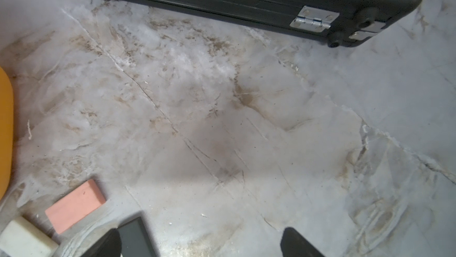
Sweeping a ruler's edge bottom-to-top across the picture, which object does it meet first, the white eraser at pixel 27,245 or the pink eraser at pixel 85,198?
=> the white eraser
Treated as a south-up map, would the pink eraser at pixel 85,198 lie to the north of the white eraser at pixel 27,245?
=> no
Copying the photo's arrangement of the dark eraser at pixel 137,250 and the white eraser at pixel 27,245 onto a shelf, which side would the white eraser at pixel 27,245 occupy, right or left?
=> left
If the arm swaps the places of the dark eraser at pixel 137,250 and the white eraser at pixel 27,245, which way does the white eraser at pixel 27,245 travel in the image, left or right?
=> right
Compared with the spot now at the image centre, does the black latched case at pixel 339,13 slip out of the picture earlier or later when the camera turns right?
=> later
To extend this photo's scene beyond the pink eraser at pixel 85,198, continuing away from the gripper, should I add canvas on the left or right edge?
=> left
